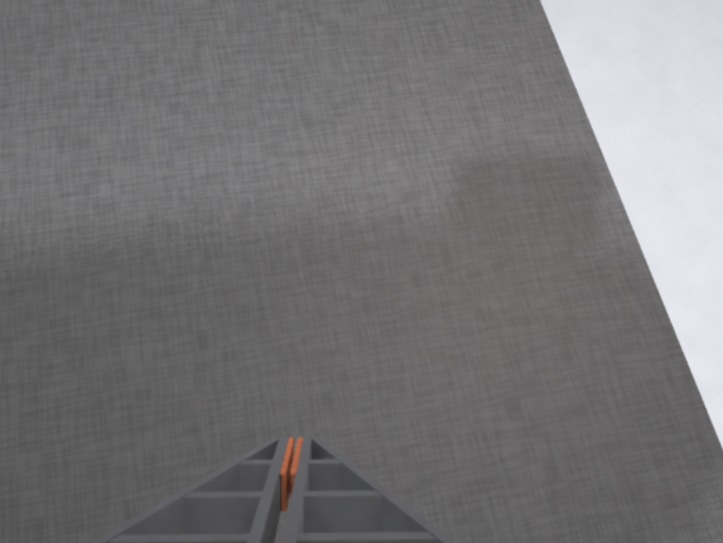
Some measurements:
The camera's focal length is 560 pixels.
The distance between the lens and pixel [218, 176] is 37.1 cm.
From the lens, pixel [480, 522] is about 30.8 cm away.
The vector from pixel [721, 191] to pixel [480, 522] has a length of 115.4 cm.
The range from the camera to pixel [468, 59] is 42.4 cm.
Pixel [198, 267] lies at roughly 34.6 cm from the camera.
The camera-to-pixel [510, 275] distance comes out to 36.3 cm.
